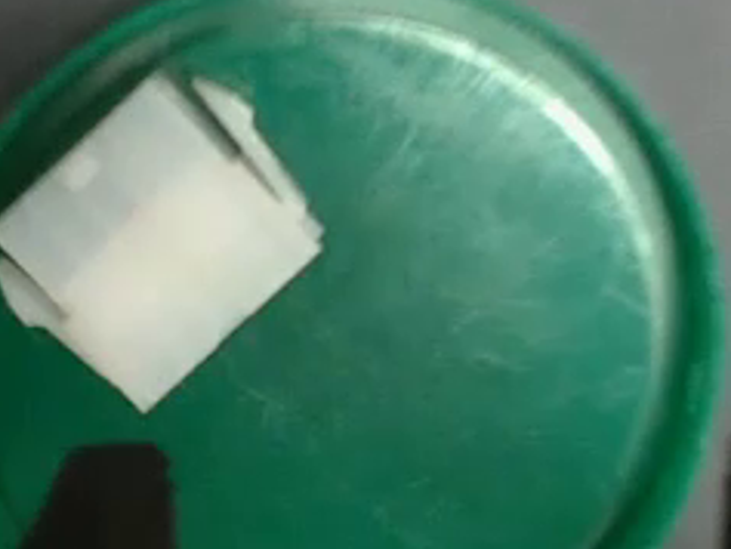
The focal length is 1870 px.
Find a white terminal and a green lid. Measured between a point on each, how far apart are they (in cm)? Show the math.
White terminal: pixel (155, 239), depth ~ 18.7 cm
Green lid: pixel (507, 334), depth ~ 20.4 cm
Difference across the image ~ 3.9 cm
Depth difference = 20.4 - 18.7 = 1.7 cm
Distance = sqrt(difference across the image**2 + depth difference**2) = sqrt(3.9**2 + 1.7**2) = 4.3 cm
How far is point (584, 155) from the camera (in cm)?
20.0
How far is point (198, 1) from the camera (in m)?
0.190
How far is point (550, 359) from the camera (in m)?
0.205
